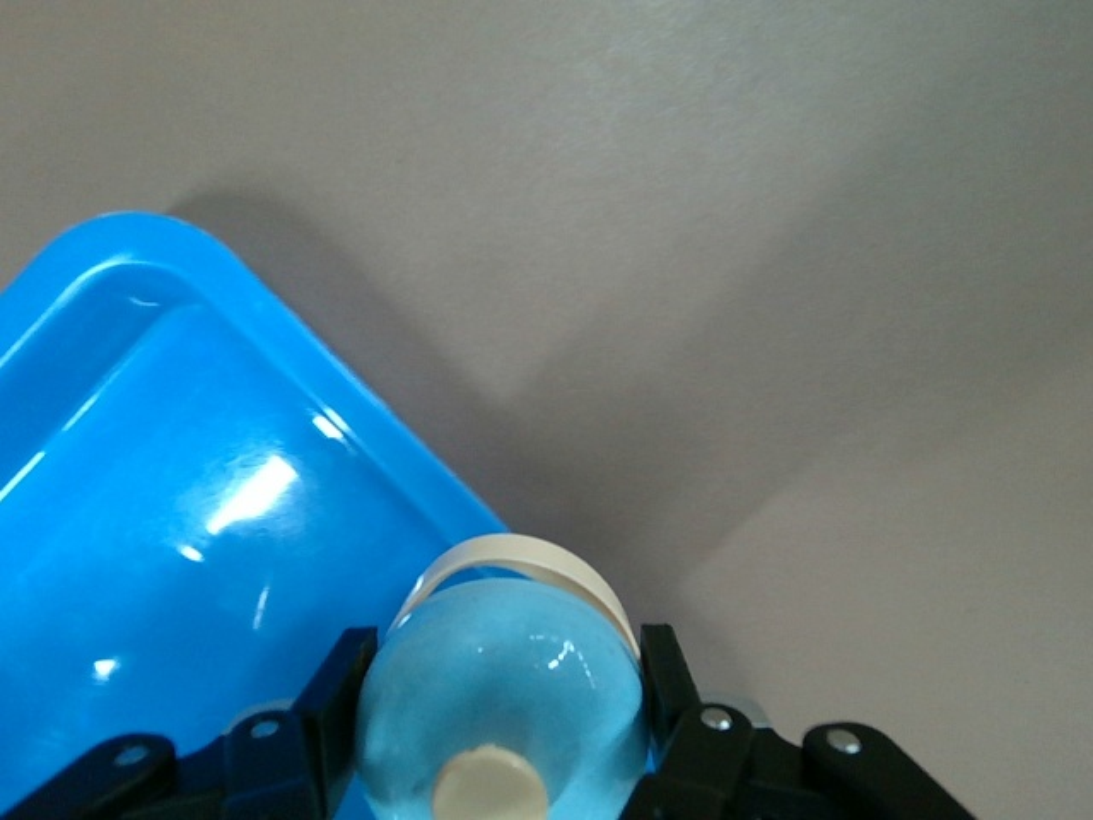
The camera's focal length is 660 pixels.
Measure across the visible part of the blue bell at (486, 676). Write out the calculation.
Real span ≈ 5.4 cm
Edges: (366, 676), (641, 676)
Span in the image = 641 - 366 = 275 px
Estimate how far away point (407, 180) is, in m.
0.206
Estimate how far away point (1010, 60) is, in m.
0.202
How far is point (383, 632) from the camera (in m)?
0.227
